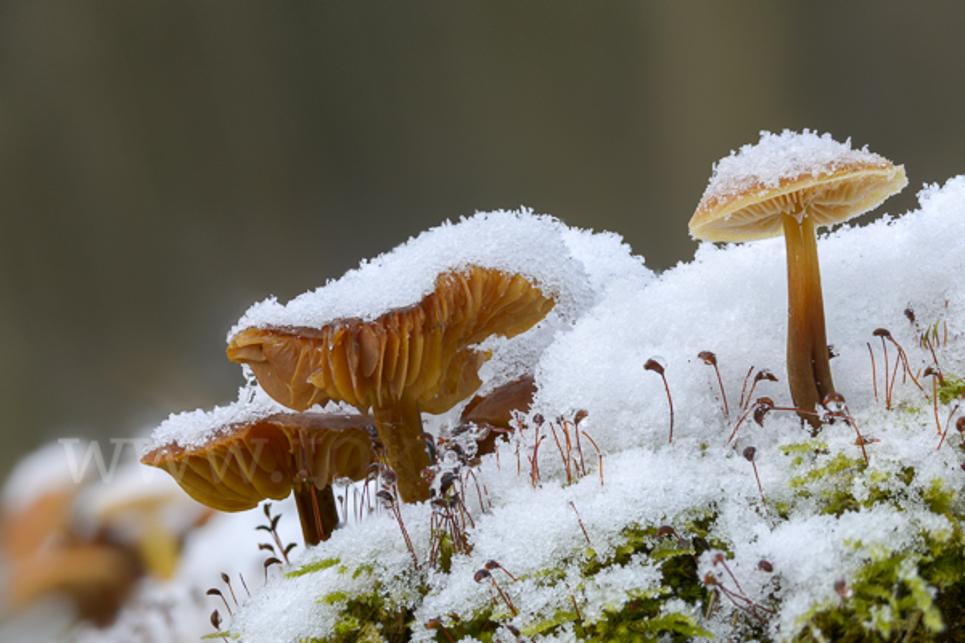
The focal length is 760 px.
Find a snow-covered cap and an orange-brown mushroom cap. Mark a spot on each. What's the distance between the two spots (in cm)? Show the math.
Snow-covered cap: at (792, 185), depth ≈ 7.5 cm
Orange-brown mushroom cap: at (394, 348), depth ≈ 9.6 cm
Gap in the image plane ≈ 4.5 cm
Depth gap = 9.6 - 7.5 = 2.1 cm
Straight-line distance = √(gap in the image plane² + depth gap²) = √(4.5² + 2.1²) = 5.0 cm
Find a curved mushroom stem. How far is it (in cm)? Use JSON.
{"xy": [806, 320], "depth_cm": 8.7}
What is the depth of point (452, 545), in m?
0.087
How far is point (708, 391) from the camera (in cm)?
9.4
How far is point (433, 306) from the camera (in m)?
0.095
